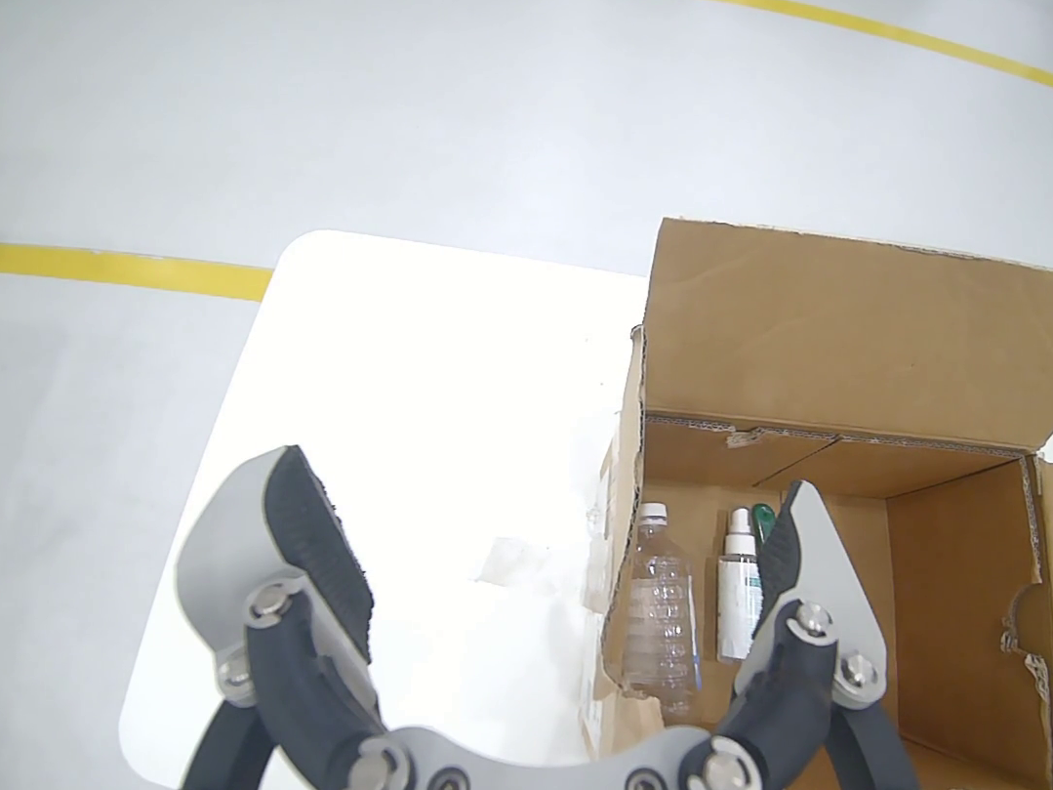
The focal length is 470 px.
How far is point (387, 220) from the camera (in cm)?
125.5
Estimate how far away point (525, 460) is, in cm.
47.5
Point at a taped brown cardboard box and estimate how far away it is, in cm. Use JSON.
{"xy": [905, 381], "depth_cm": 29.7}
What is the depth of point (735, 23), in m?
1.49
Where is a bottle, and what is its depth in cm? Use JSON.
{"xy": [740, 596], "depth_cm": 40.4}
